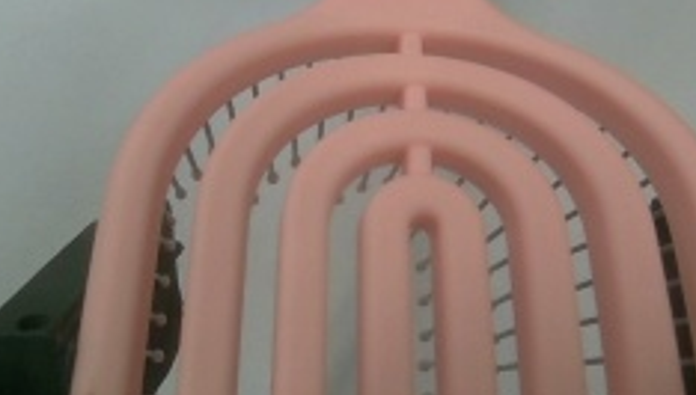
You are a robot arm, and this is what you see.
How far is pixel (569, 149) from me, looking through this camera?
75 millimetres
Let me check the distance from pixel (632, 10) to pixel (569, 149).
202 millimetres
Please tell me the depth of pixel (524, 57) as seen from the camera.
83 millimetres
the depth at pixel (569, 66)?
82 millimetres
